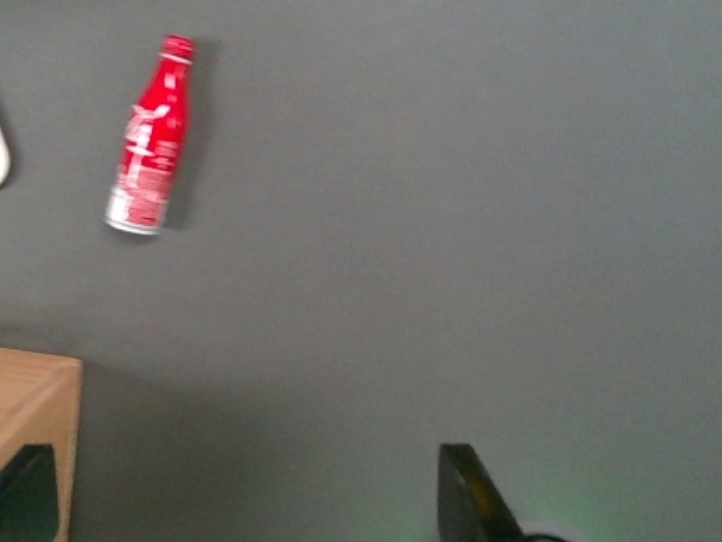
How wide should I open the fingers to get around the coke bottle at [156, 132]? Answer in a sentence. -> From the image, the width of the coke bottle at [156, 132] is estimated at 5.4cm.
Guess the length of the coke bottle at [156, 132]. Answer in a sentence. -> The overall length of the coke bottle at [156, 132] works out to 19.0cm.
